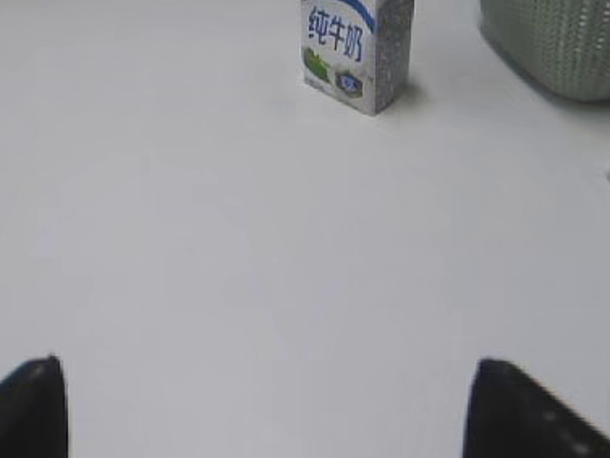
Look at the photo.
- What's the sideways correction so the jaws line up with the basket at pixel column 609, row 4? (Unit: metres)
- 0.192 m right
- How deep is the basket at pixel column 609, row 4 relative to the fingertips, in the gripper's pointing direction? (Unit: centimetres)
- 34.2 cm
